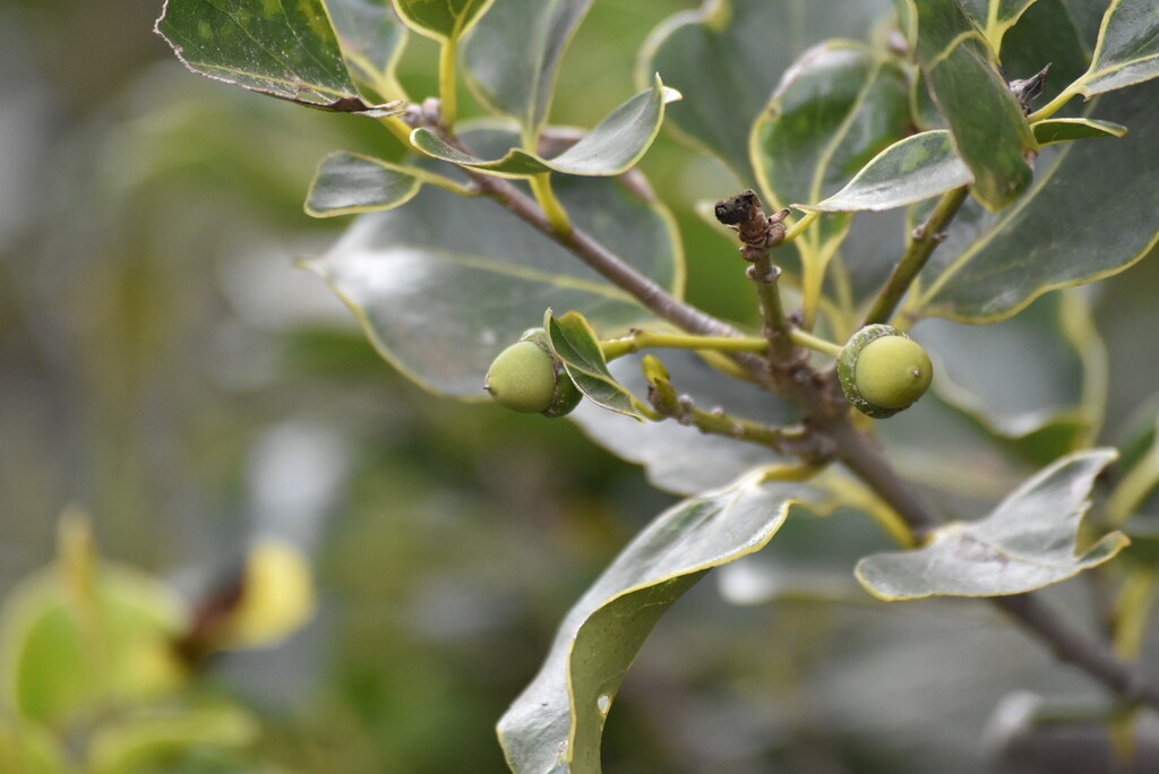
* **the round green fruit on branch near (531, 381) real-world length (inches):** 0.5
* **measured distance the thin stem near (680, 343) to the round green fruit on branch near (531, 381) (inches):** 1.2
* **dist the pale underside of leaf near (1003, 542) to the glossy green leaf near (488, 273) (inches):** 3.7
